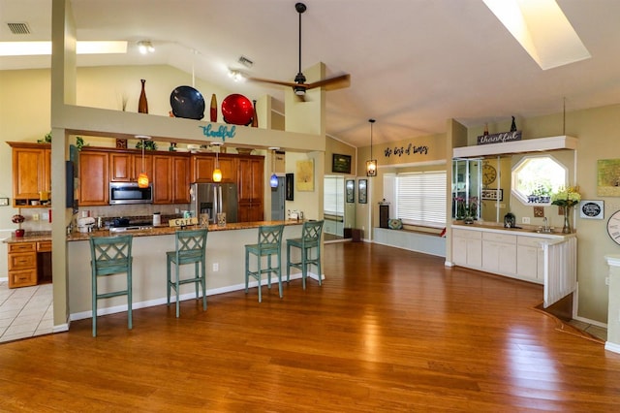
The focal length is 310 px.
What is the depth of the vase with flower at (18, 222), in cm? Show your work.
Edges: (18, 213), (18, 237)
Physical size ≈ 40.0 cm
Apparent size = 237 - 213 = 24 px
Depth = focal length * physical size / apparent size = 310 * 40.0 / 24 = 516.7 cm
